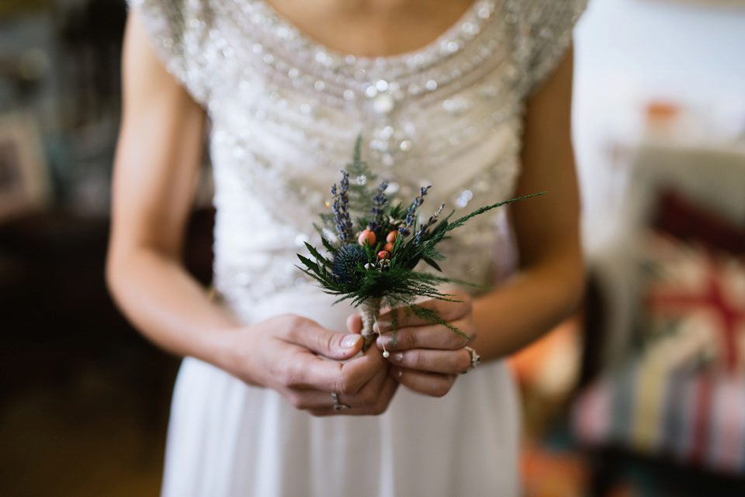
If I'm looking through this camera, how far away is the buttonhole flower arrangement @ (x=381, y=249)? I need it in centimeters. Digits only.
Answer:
60.4
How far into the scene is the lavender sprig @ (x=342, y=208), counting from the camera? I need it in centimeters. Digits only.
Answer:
60.2
